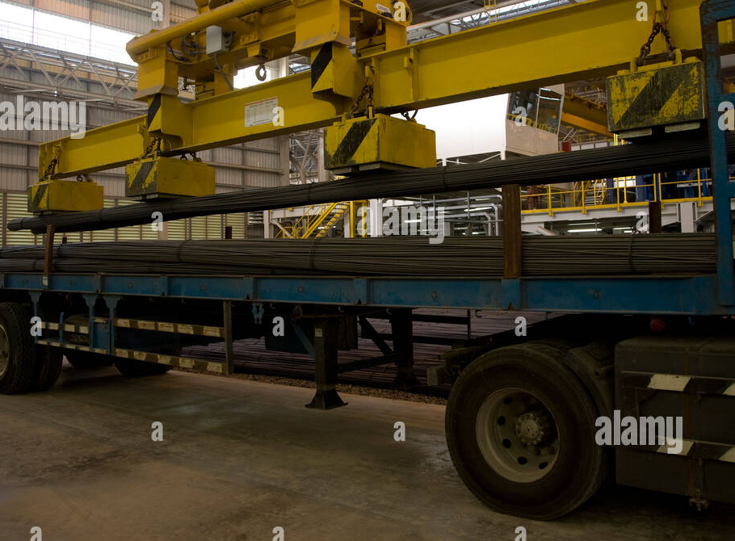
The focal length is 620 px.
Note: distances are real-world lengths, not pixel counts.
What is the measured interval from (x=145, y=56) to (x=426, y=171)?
404 cm

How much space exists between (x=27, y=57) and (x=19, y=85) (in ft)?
3.48

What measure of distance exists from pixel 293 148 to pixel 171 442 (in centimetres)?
2724

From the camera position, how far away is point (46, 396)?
7915 millimetres

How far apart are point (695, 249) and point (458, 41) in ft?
9.32

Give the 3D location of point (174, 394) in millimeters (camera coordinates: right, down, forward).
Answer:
(-2375, 1527, 7805)

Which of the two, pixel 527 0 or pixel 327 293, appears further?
pixel 527 0

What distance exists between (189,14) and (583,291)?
2763 cm

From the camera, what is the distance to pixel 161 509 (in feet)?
13.2

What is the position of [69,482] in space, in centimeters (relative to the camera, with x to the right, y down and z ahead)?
(-216, 154, 465)

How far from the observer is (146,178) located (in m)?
7.17

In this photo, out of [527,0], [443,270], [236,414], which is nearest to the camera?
[443,270]

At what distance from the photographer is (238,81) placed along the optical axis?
28.2 metres

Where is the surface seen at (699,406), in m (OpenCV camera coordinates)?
(1.68, 0.69, 3.04)

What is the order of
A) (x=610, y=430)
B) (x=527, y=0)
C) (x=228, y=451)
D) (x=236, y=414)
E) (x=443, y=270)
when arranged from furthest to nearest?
(x=527, y=0) → (x=236, y=414) → (x=228, y=451) → (x=443, y=270) → (x=610, y=430)

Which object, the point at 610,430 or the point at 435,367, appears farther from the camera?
the point at 435,367

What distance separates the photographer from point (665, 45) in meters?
4.04

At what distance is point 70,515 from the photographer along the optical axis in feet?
13.2

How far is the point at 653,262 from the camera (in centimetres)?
325

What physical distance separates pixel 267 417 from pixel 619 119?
14.6 feet

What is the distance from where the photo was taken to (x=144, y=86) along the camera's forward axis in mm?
7113

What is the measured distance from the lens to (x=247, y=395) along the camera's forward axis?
299 inches

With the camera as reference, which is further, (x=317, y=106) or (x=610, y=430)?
(x=317, y=106)
